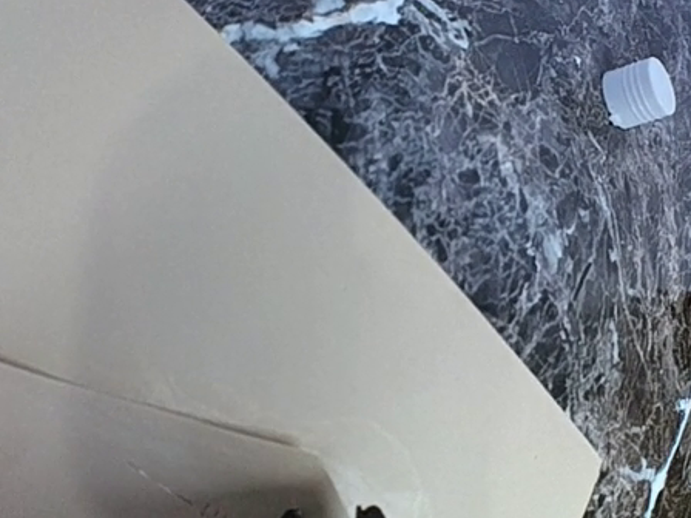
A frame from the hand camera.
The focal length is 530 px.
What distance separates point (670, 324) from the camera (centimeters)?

About 19.9 centimetres

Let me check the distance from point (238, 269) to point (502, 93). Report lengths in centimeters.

About 9.6 centimetres

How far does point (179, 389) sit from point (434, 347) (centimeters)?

About 5.9 centimetres

